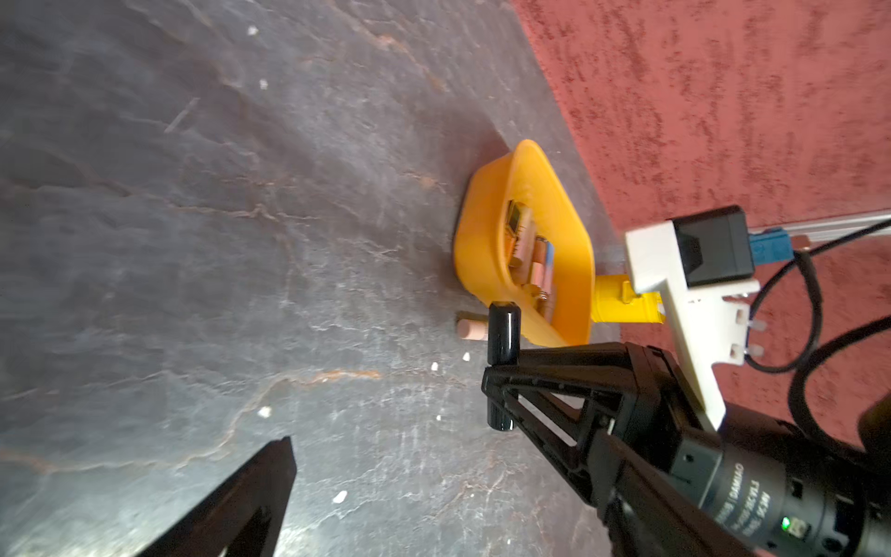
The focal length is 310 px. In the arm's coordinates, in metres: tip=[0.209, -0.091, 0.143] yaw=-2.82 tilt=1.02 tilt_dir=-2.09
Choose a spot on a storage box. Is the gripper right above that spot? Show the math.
Storage box: at (481, 232)
Where the gripper would land: (263, 392)
Error right in the picture ~ 0.154 m
Error up in the picture ~ 0.111 m
Picture right, in the arm's axes = (cos(yaw), sin(yaw)) = (cos(-2.82), sin(-2.82)) = (-0.949, -0.316)
Picture up, in the arm's axes = (-sin(yaw), cos(yaw)) = (0.316, -0.949)
Move = error right * picture right + error up * picture up = 0.154 * (-0.949, -0.316) + 0.111 * (0.316, -0.949) = (-0.111, -0.154) m
Target = tip + move = (0.209, -0.091) + (-0.111, -0.154) = (0.098, -0.245) m
Length of the move = sqrt((-0.111)**2 + (-0.154)**2) = 0.190 m
Lined up (within 0.02 m)? 0.190 >= 0.02, so no
